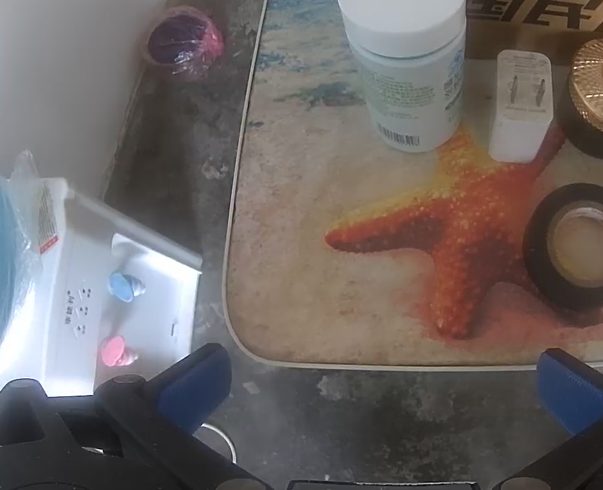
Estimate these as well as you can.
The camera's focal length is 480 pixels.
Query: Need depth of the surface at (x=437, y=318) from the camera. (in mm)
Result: It's 250 millimetres away.
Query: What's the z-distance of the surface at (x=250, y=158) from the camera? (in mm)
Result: I'd say 305 millimetres.
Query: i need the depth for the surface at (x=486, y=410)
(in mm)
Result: That's 693 millimetres.
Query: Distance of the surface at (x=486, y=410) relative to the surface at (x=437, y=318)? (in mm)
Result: I'd say 539 millimetres.
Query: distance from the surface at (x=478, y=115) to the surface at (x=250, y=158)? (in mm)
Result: Straight line: 143 millimetres.
